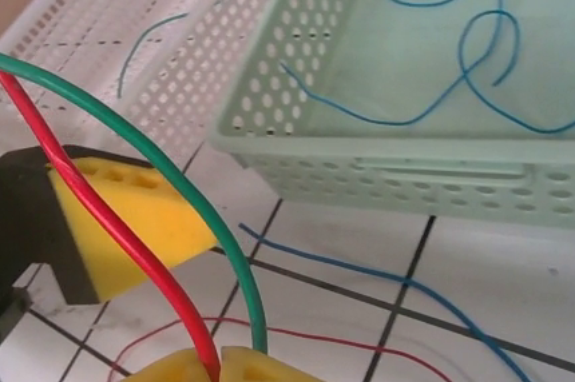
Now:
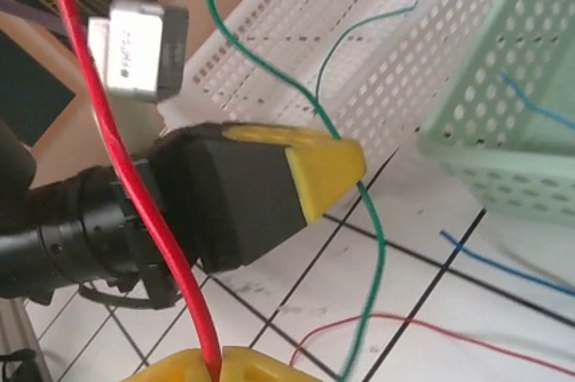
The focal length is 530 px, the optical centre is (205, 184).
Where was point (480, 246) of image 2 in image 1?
[277, 234]
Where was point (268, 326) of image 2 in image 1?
[82, 348]
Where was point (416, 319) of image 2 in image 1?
[227, 317]
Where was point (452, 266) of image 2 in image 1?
[256, 258]
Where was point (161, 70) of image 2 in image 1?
out of view
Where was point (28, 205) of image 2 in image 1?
moved
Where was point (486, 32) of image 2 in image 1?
[265, 25]
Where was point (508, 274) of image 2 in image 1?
[305, 259]
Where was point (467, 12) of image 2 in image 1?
[248, 8]
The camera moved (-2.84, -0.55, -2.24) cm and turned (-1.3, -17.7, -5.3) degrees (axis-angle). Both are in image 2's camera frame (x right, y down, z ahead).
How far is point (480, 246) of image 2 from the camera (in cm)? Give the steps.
Same point in image 1: (277, 234)
Lens distortion: small
Corrected for the turn = (277, 234) rotated by (1.3, 17.7, 5.3) degrees = (451, 241)
Disparity in x = 451 - 480 = -29 px
Pixels from centre = 451 - 205 = 246 px
Depth = (focal length * move right - pixels from centre * move ahead) / disparity = (530 * (-2.84) - 246 * (-2.24)) / (-29) = (-1505.2 - (-551.04)) / (-29) = -954.16 / (-29) = 32.9 cm
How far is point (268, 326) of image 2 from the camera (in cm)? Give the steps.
Same point in image 1: (82, 348)
Lens distortion: small
Corrected for the turn = (82, 348) rotated by (1.3, 17.7, 5.3) degrees = (234, 327)
Disparity in x = 234 - 268 = -34 px
Pixels from centre = 234 - 205 = 29 px
Depth = (focal length * move right - pixels from centre * move ahead) / disparity = (530 * (-2.84) - 29 * (-2.24)) / (-34) = (-1505.2 - (-64.96)) / (-34) = -1440.24 / (-34) = 42.4 cm
